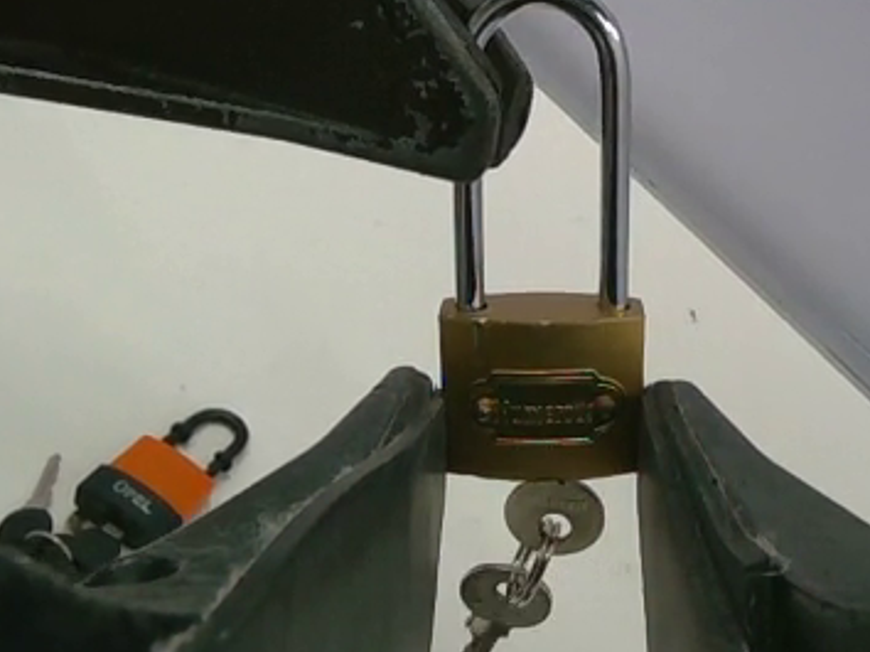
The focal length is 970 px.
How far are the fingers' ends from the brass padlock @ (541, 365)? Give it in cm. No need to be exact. Something like 1 centimeter.
